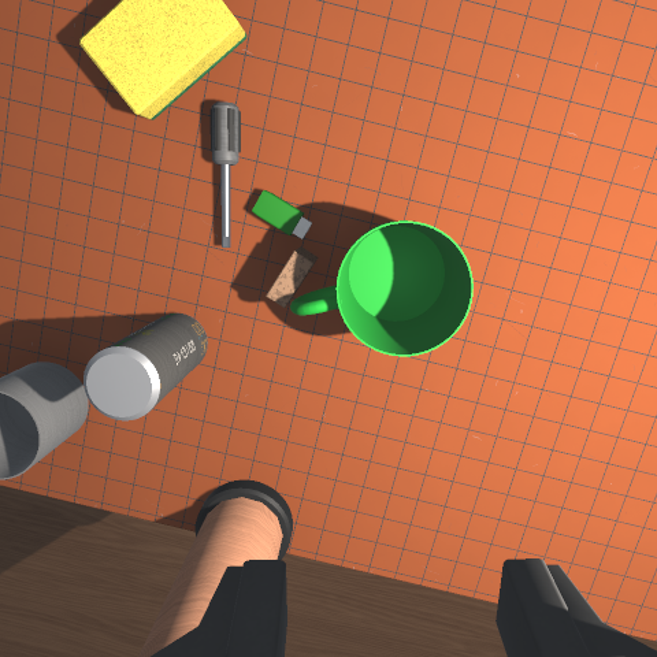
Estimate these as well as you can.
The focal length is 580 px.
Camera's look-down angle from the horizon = 78 deg
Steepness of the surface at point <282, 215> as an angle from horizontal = 0 deg
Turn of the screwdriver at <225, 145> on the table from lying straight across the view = 88 deg
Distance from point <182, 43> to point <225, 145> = 7.9 cm
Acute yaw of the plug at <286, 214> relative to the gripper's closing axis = 31 deg
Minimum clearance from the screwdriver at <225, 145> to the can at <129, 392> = 6.9 cm
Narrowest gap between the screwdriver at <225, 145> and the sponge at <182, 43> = 2.5 cm
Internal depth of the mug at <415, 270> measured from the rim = 9.6 cm
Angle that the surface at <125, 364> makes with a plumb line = 90 deg
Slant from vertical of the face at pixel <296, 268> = 90 deg
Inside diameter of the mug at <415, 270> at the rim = 9.2 cm
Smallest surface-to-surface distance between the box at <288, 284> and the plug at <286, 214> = 0.7 cm
